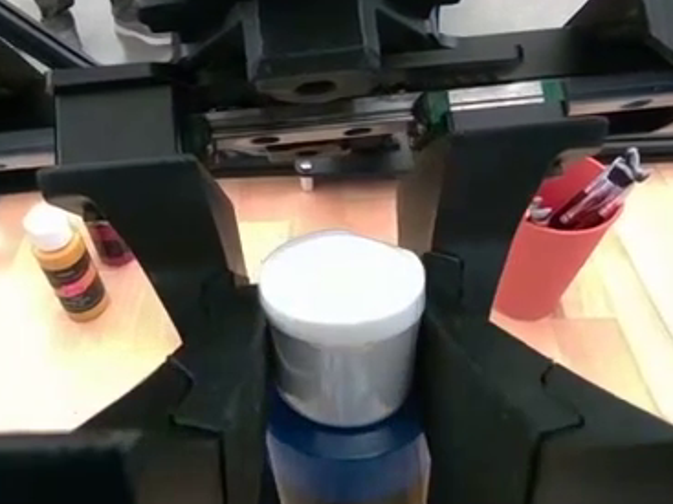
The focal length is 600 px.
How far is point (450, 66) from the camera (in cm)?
10.8
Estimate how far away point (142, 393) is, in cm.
6.6
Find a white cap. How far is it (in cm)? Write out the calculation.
Pixel: (44, 222)
Endpoints: (37, 205), (58, 247)
Apparent span = √((58 − 37)² + (247 − 205)²) = 47 px
Physical span ≈ 3.2 cm
Distance = focal length × physical span ÷ apparent span = 600 × 3.2 ÷ 47 = 40.9 cm
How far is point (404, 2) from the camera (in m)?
0.10
